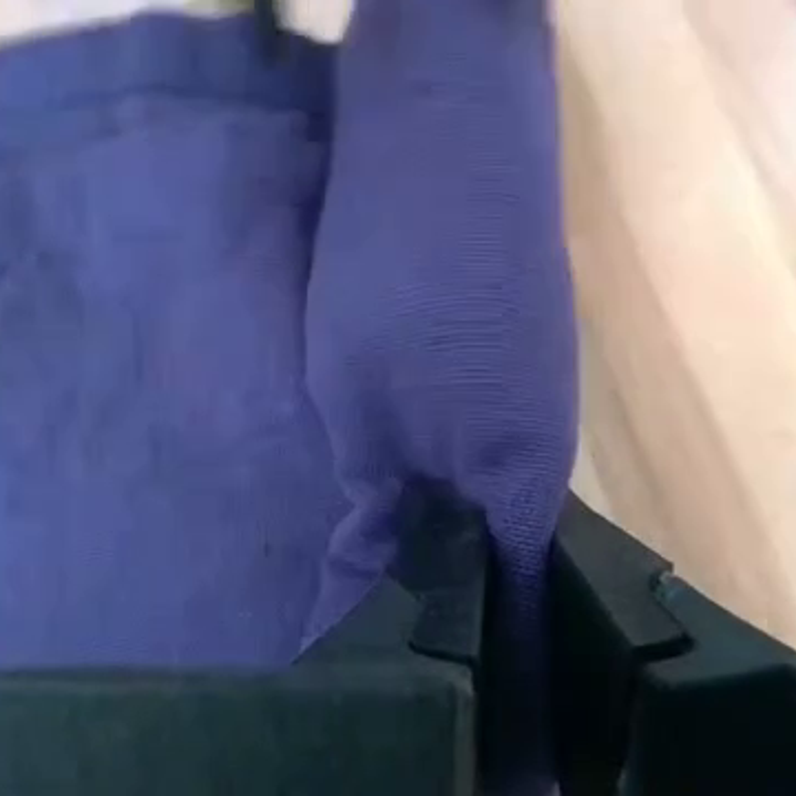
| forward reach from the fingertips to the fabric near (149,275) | 0.04 m |
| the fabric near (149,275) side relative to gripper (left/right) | left |
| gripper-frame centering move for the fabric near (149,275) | 0.07 m to the left, 0.03 m up |
